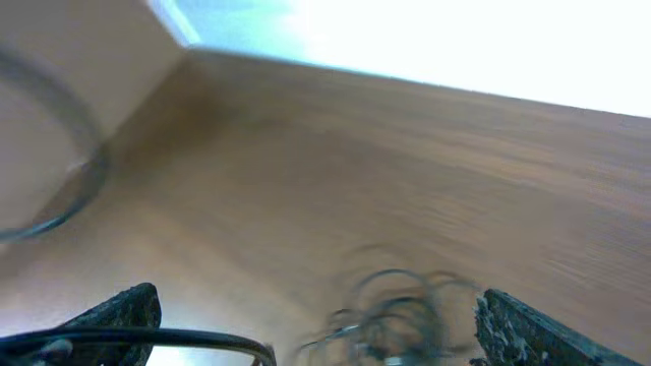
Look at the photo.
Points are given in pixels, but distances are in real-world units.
> Say how far the spot at 323,130 is from the spot at 202,95. Reply in plain English.
Close to 13.8 in.
> depth of the spot at 436,226
Reply in plain English.
Close to 17.3 in.
> Quick sanity check: the spot at 113,304 more than 1.6 in out from the camera? (Y/N)
Y
> Kindly provide the distance between the spot at 113,304 and the spot at 180,231. Reply in plain English.
About 21.3 in apart.
> How far off is the spot at 485,266 from whoever took this picture? Reply in plain English.
It's roughly 15.6 in from the lens.
> Guess how far the spot at 202,95 is from the lens. Reply in plain English.
Roughly 30.3 in from the viewpoint.
